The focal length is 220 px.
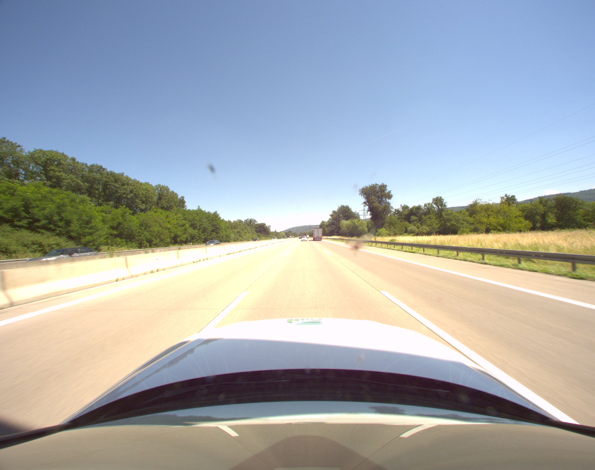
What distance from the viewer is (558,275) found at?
7833mm

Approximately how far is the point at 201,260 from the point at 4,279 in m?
9.41

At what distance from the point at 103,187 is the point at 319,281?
9544 centimetres

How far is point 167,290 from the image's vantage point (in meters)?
6.45

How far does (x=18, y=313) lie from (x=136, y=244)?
137 feet

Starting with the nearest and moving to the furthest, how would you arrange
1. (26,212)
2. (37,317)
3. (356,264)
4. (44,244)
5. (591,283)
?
(37,317)
(591,283)
(356,264)
(44,244)
(26,212)

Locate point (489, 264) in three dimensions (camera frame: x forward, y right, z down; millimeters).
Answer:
(10573, 8930, 1463)

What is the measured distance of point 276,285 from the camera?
271 inches

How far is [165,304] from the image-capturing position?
5060mm

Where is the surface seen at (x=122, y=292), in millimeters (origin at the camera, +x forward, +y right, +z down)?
(6351, -5098, 1657)

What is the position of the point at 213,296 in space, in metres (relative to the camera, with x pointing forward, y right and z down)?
(5.66, -2.25, 1.57)

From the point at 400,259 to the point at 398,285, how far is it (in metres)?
7.48

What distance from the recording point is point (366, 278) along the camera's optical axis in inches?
301

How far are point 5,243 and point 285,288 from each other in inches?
1276

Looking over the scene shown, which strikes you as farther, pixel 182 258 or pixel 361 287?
pixel 182 258

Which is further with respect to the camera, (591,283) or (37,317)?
(591,283)

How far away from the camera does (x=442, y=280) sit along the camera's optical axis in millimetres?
7124

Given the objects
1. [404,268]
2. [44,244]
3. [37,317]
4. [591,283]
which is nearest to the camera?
[37,317]

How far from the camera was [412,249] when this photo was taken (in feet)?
62.7

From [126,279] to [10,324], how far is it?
445 cm

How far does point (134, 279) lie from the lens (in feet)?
27.5

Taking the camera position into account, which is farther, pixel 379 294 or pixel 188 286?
pixel 188 286

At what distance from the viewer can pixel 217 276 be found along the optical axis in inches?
341
